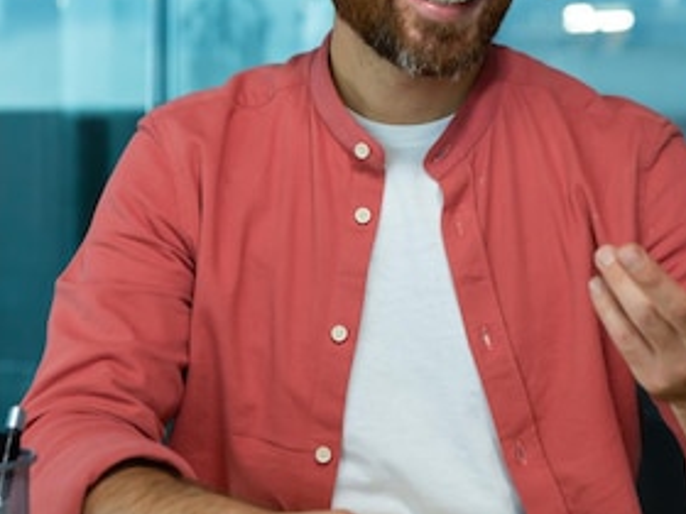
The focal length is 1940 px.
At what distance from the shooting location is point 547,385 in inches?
84.0

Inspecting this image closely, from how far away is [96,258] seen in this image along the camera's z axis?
2.11 metres

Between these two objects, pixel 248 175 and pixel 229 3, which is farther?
pixel 229 3

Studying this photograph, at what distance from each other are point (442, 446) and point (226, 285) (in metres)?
0.30

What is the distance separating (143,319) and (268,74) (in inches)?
15.2

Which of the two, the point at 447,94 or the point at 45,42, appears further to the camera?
the point at 45,42

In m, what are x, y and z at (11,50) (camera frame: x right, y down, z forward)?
(-0.82, -0.51, 4.86)

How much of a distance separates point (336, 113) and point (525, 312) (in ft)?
1.04

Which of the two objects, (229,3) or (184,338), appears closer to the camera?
(184,338)

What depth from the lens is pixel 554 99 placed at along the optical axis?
2.27 metres

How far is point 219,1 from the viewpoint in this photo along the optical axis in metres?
4.71

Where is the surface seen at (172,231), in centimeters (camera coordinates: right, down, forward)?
(-19, -3, 216)

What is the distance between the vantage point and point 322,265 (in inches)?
85.6

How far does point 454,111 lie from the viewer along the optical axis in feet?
7.45

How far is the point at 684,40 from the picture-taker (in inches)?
172

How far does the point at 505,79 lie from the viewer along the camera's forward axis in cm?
228

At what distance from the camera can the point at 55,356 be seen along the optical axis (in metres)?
2.00

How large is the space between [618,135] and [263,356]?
48 cm

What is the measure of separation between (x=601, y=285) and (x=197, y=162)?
74 centimetres

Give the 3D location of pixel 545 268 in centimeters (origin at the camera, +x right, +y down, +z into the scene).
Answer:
(23, 1, 216)

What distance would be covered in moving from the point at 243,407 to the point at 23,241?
9.29 ft
